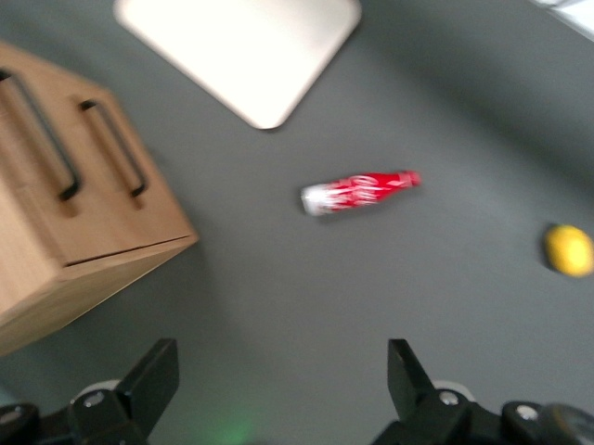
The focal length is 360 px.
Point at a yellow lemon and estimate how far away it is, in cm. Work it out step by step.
Position in the image: (570, 249)
Endpoints: (569, 225), (569, 274)
Apparent span = 274 - 225 = 49 px
Physical span ≈ 8.2 cm
Depth = focal length * physical span / apparent span = 360 * 8.2 / 49 = 60.2 cm
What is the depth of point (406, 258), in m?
0.648
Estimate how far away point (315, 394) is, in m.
0.696
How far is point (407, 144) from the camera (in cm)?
62.8
